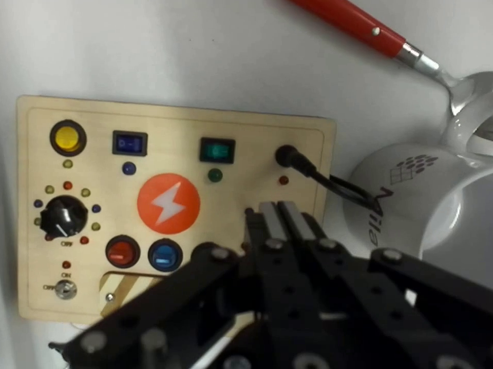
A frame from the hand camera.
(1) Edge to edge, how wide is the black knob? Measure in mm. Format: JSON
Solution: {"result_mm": 27}
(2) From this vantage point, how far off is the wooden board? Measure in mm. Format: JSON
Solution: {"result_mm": 225}
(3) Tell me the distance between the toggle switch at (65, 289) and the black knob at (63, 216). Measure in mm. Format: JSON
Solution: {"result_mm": 54}
